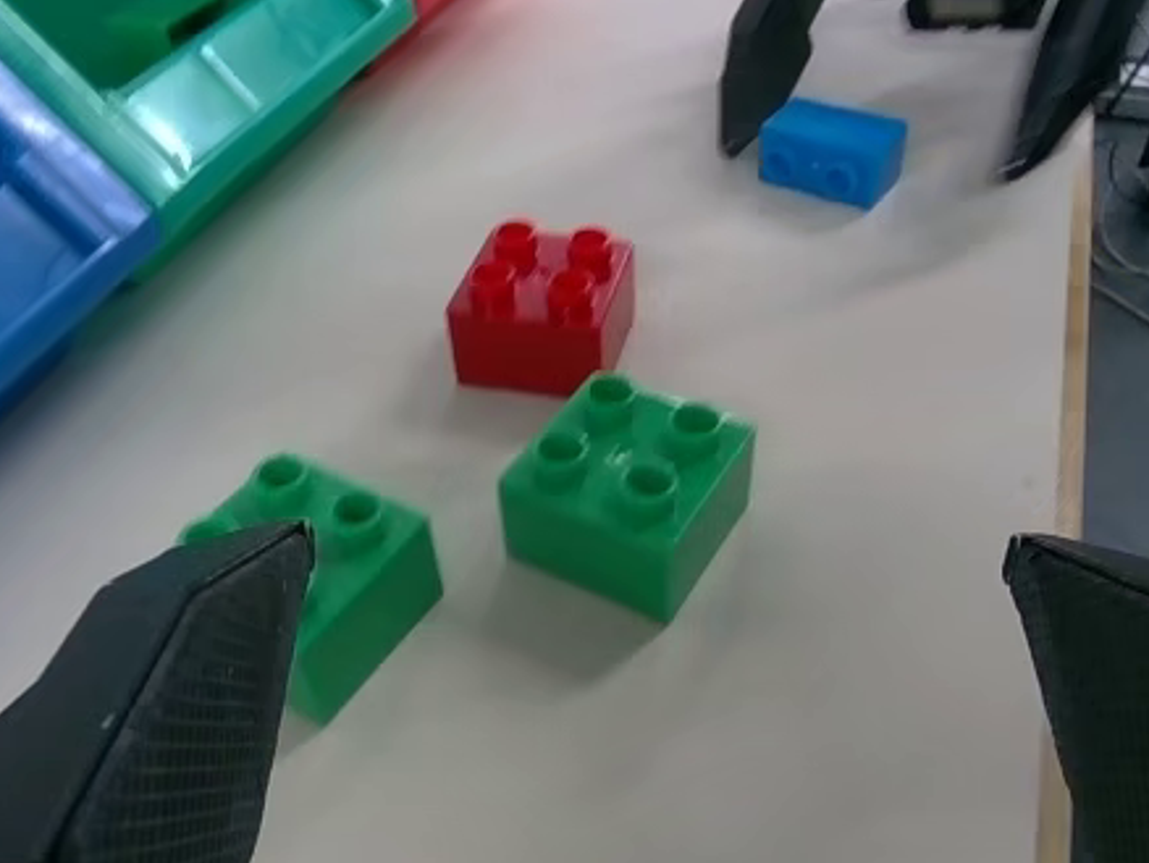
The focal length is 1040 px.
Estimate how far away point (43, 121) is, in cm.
19.7
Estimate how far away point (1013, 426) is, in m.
0.200
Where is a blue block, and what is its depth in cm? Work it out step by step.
Position in the image: (832, 153)
Opposite edges: (763, 136), (901, 168)
Apparent size = √((901 − 763)² + (168 − 136)²) = 142 px
Physical size ≈ 3.6 cm
Distance = focal length × physical size / apparent size = 1040 × 3.6 / 142 = 26.4 cm
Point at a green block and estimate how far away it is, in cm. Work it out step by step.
Position in the image: (623, 497)
Opposite edges: (528, 446), (729, 532)
Apparent size = √((729 − 528)² + (532 − 446)²) = 219 px
Physical size ≈ 3.8 cm
Distance = focal length × physical size / apparent size = 1040 × 3.8 / 219 = 18.0 cm
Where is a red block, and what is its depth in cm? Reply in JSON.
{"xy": [541, 313], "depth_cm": 21.1}
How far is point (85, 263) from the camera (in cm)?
19.9
